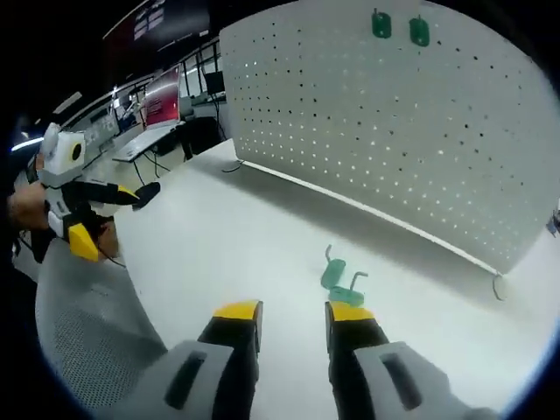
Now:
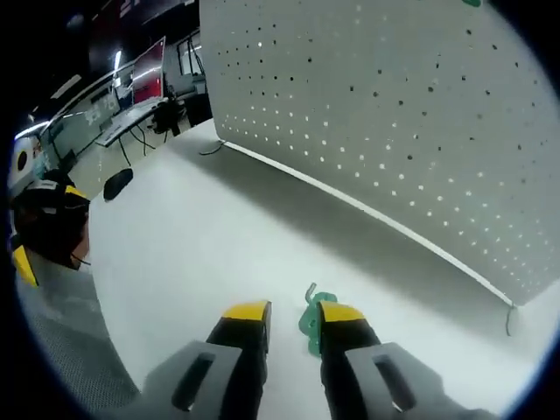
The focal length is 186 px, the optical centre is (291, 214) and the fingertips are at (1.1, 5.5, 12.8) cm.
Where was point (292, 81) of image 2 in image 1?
[302, 115]
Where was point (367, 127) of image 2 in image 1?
[363, 147]
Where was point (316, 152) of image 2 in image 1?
[322, 167]
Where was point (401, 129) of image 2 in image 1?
[392, 149]
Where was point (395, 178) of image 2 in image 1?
[390, 184]
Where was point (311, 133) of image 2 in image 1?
[318, 153]
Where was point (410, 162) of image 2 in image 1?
[401, 172]
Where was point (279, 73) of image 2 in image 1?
[292, 108]
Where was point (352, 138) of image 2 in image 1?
[350, 156]
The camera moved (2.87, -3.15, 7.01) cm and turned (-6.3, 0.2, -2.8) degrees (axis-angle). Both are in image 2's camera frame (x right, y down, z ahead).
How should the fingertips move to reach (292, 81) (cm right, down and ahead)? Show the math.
In image 1: (302, 115)
Lens distortion: too large to triangulate
Depth by eye ≈ 18.0 cm
Right of the camera ≈ 0.2 cm
Down from the camera ≈ -15.9 cm
From the fingertips = (right, down, depth) - fingertips = (0.2, -15.9, 18.0) - (1.1, 5.5, 12.8) = (-0.9, -21.4, 5.2) cm
Between the fingers? no
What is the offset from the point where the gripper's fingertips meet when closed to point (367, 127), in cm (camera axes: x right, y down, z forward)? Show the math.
In image 1: (363, 147)
Lens distortion: too large to triangulate
Depth by eye ≈ 16.6 cm
Right of the camera ≈ 7.9 cm
Down from the camera ≈ -9.1 cm
From the fingertips = (right, down, depth) - fingertips = (7.9, -9.1, 16.6) - (1.1, 5.5, 12.8) = (6.8, -14.6, 3.8) cm
Between the fingers? no
